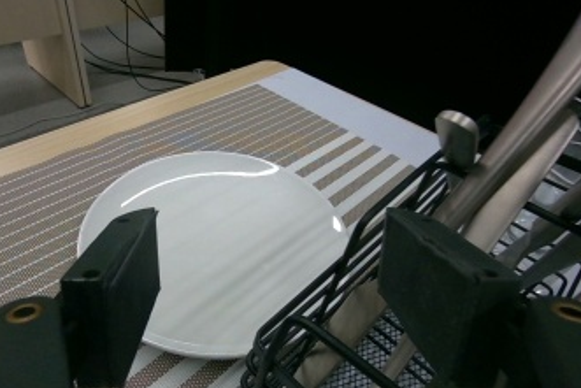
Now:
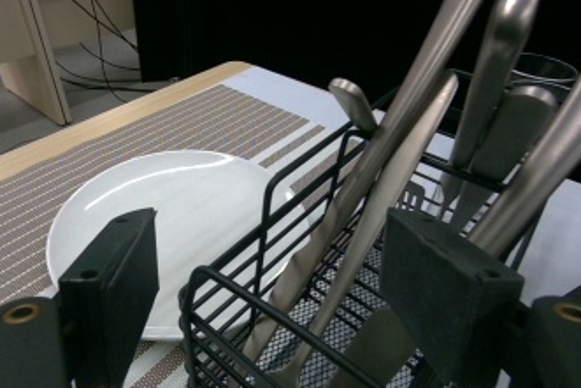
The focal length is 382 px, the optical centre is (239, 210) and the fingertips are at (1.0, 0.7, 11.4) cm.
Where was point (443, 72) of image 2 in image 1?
[563, 111]
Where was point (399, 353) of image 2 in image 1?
out of view
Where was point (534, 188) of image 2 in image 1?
out of view
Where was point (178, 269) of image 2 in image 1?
[213, 277]
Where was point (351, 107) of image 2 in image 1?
[451, 140]
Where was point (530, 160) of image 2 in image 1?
out of view
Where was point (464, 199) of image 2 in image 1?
[558, 250]
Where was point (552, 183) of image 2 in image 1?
out of view
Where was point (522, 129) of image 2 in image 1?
out of view
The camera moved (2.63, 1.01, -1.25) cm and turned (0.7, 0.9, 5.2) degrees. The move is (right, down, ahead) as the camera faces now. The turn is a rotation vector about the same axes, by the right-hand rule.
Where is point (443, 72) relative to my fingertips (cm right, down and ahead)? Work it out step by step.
In image 1: (563, 111)
Lens distortion: small
With the camera's turn undone = (563, 111) rotated by (-0.7, -0.9, -5.2) degrees = (542, 89)
Shift in x = 542 - 443 = 99 px
Pixels from centre = 542 - 239 = 303 px
Depth = (focal length · move right - pixels from centre · move ahead) / shift = (382 · 2.63 - 303 · (-1.25)) / 99 = (1004.66 - (-378.75)) / 99 = 1383.41 / 99 = 14.0 cm
Right of the camera = (x - centre x) · depth / focal length = (443 - 239) · 14.0 / 382 = 7.5 cm
Down from the camera = (y - centre y) · depth / focal length = (72 - 210) · 14.0 / 382 = -5.1 cm
Offset = (right, down, depth) - fingertips = (7.5, -5.1, 14.0) - (1.0, 0.7, 11.4) = (6.5, -5.8, 2.6) cm
Between the fingers? no
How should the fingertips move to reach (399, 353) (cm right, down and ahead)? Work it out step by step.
In image 1: out of view, so can't triangulate
Estimated depth ≈ 14.3 cm
Right of the camera = (x - centre x) · depth / focal length = (399 - 239) · 14.3 / 382 = 6.0 cm
Down from the camera = (y - centre y) · depth / focal length = (353 - 210) · 14.3 / 382 = 5.4 cm
Offset = (right, down, depth) - fingertips = (6.0, 5.4, 14.3) - (1.0, 0.7, 11.4) = (5.0, 4.7, 2.9) cm
Between the fingers? no
